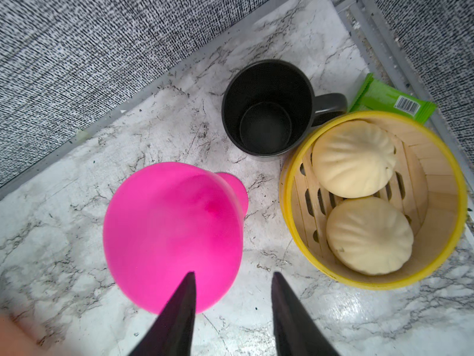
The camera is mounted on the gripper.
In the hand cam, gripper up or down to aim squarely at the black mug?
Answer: up
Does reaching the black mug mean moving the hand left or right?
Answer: right
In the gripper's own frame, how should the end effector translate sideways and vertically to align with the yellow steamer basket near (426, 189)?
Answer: right by 8.1 in; down by 0.9 in
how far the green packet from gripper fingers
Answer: 10.2 in
